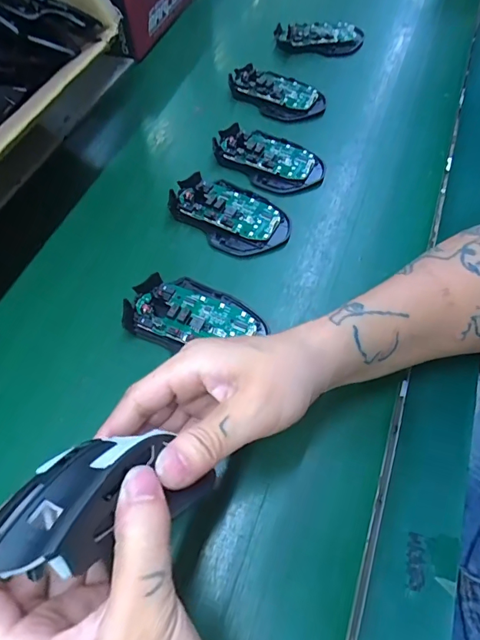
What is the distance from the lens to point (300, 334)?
256 millimetres

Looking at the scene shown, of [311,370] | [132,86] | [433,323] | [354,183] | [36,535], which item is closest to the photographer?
[36,535]

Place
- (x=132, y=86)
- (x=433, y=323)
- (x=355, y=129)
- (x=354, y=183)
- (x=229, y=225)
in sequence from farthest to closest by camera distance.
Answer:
(x=132, y=86), (x=355, y=129), (x=354, y=183), (x=229, y=225), (x=433, y=323)

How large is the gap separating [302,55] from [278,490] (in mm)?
530

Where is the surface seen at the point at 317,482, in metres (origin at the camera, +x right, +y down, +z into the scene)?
(0.057, 0.119, 0.319)

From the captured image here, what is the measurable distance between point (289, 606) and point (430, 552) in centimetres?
9.7

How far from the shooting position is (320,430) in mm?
327

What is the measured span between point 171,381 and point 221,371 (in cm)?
2.9

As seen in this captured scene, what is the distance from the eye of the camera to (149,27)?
55.7 centimetres

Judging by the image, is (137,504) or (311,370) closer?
(137,504)

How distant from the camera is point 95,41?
1.234 ft

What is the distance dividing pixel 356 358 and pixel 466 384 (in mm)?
123

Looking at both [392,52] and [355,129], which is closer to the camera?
[355,129]

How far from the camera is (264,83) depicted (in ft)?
1.636

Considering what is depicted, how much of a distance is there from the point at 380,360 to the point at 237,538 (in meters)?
0.145

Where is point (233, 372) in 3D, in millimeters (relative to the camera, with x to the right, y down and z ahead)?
(-3, 28, 230)

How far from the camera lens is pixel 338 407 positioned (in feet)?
1.082

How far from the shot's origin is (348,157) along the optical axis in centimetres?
46.0

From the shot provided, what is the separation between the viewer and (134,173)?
0.465m

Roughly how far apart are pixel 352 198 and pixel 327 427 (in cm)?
22.9

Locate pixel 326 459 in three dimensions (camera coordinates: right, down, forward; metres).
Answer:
(0.064, 0.104, 0.323)

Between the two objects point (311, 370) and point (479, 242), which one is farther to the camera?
point (479, 242)

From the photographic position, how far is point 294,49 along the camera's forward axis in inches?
21.99
